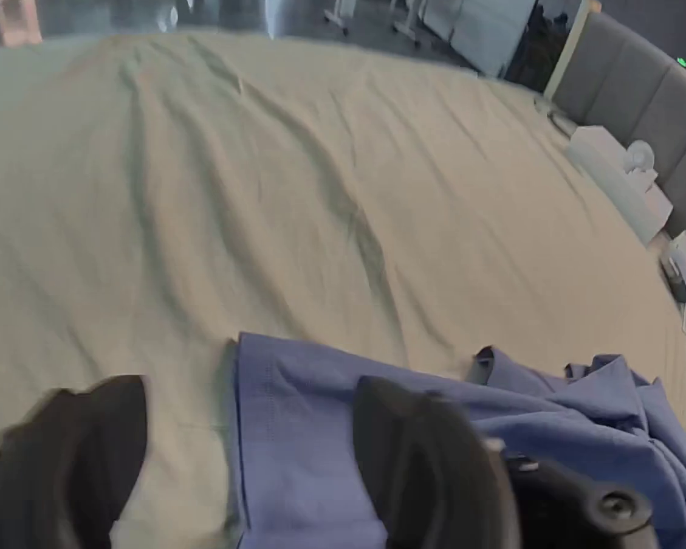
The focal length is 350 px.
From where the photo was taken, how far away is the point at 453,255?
0.33 metres

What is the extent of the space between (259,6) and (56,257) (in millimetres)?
3145

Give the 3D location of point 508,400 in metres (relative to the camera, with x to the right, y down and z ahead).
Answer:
(0.133, 0.099, 0.248)

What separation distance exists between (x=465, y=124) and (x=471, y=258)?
314 millimetres

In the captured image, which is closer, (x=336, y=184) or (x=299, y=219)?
(x=299, y=219)

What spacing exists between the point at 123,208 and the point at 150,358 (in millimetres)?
138

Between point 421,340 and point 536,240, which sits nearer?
point 421,340

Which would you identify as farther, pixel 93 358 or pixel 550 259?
pixel 550 259

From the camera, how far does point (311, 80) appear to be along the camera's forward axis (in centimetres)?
47.7

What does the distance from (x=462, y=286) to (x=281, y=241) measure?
17.0cm

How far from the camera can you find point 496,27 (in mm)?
2131

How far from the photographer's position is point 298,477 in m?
0.18

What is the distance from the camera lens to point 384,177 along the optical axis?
37.2 centimetres

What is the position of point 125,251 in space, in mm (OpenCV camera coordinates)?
(-163, -14, 224)

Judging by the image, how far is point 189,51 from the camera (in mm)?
453

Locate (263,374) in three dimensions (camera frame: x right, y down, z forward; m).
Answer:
(-0.048, 0.064, 0.209)

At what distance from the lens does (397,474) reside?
84 mm

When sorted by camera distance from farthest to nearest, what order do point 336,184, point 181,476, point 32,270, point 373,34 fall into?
point 373,34
point 336,184
point 32,270
point 181,476

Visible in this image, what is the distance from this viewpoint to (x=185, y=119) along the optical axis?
1.100 feet

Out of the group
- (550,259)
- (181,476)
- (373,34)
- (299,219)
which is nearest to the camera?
(181,476)

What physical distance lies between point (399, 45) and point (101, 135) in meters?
2.75

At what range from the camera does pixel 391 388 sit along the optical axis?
4.16 inches

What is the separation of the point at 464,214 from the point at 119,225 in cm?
35.1
